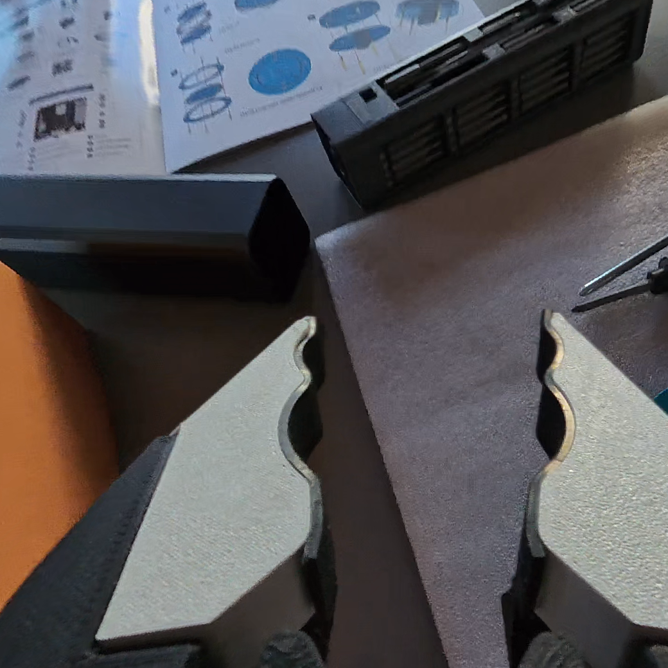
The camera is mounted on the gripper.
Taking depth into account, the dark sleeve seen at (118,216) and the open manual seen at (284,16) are 20.4 cm apart.
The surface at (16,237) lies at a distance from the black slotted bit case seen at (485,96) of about 22.3 cm.
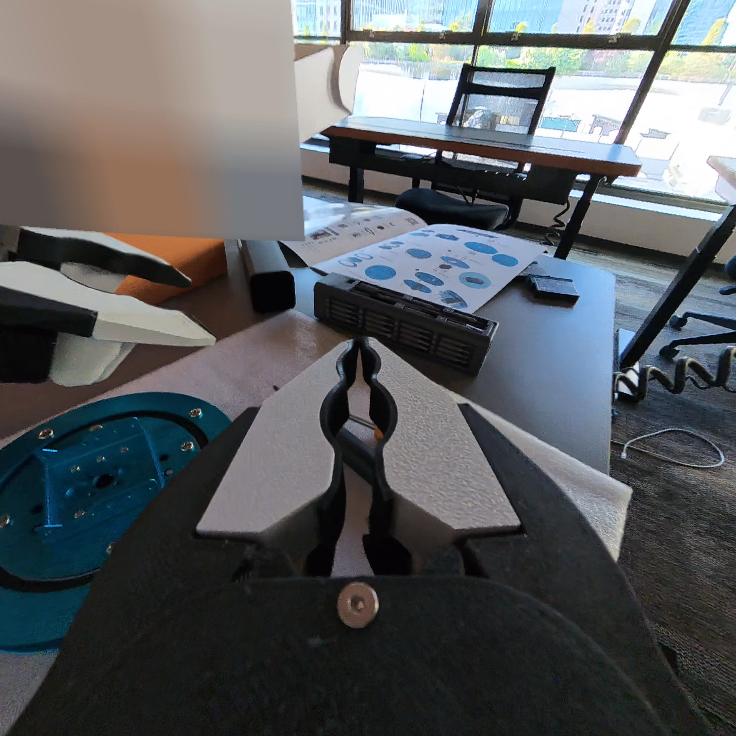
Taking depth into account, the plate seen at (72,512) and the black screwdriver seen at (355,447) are 13.3 cm apart.
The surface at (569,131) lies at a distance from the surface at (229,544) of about 361.3 cm.
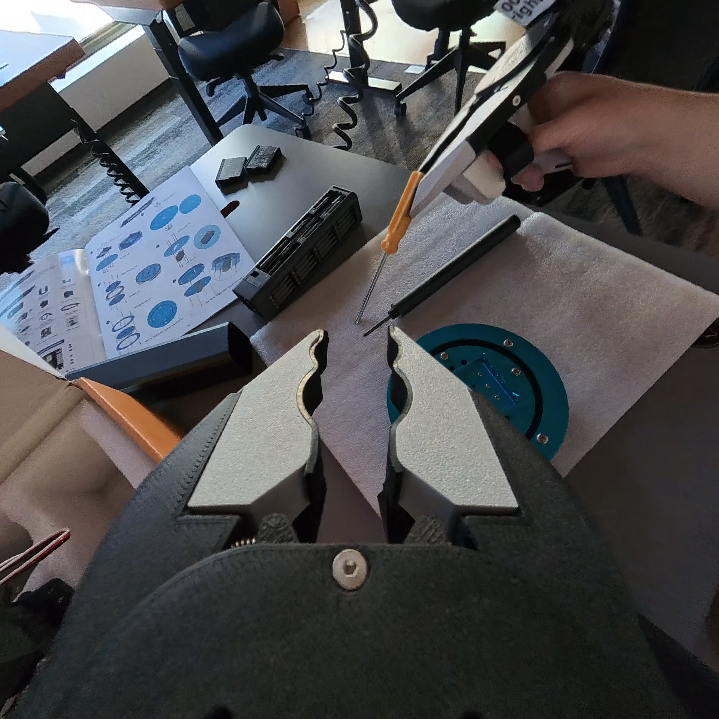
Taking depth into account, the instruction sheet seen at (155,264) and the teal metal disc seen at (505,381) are 45.3 cm apart.
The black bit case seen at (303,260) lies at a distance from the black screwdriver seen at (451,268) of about 15.3 cm.
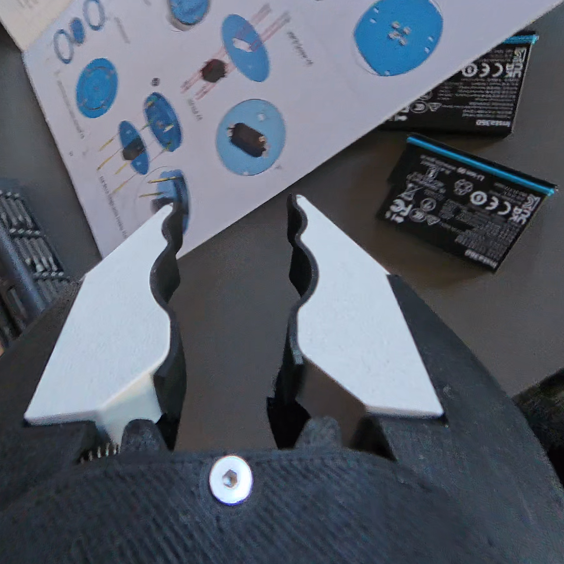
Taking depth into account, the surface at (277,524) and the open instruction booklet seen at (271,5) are 20.7 cm apart.
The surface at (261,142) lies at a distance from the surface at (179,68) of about 7.1 cm.
